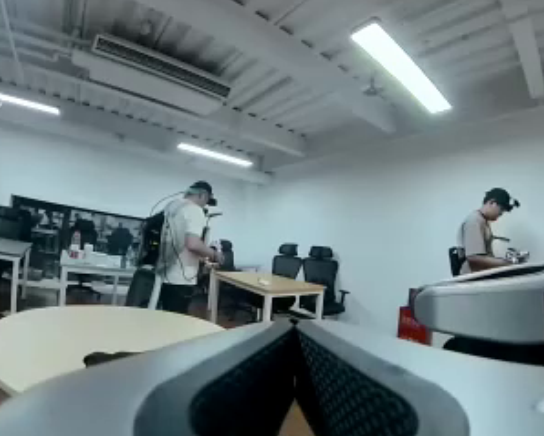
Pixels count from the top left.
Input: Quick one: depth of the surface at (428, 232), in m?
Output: 2.89
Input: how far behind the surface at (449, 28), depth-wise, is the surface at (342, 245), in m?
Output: 2.22
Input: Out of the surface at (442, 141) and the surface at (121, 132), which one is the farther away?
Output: surface at (121, 132)
